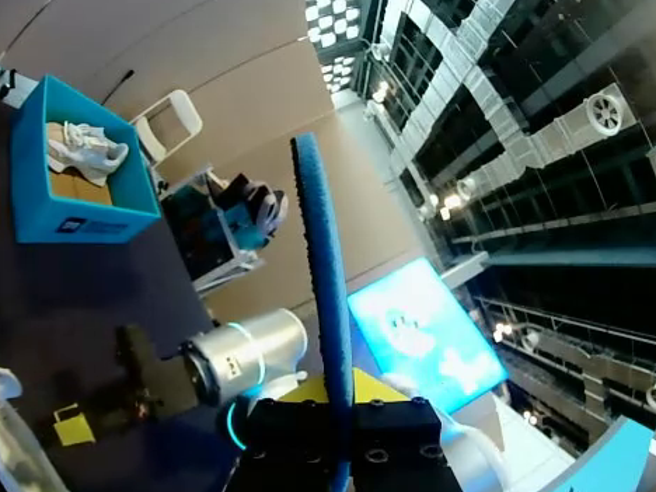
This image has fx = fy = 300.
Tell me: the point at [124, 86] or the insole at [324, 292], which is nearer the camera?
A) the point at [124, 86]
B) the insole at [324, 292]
B
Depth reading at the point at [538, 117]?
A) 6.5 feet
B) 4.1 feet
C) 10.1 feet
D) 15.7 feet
C
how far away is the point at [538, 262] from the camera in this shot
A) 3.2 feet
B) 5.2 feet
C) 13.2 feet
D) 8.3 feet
C
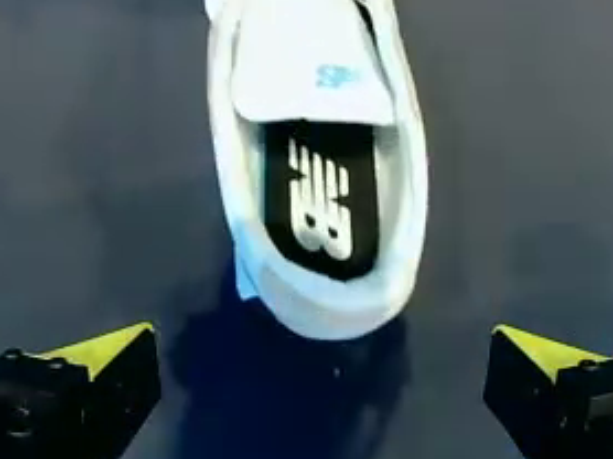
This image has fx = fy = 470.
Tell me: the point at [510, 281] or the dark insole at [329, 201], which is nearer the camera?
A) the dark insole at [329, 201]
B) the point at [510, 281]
A
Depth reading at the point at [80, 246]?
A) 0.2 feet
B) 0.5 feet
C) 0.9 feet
C
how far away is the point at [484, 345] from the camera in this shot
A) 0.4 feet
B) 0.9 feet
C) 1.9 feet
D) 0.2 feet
B
